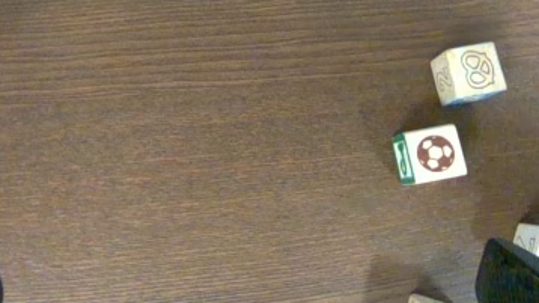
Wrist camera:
The gripper tips — how far from the plain cube at [467, 67] (centimeters)?
Answer: 24.2 centimeters.
